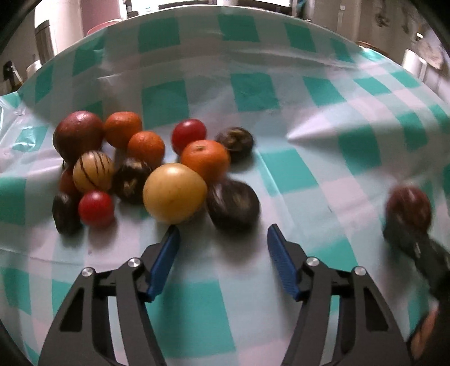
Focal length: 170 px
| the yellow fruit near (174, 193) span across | 4.1 centimeters |
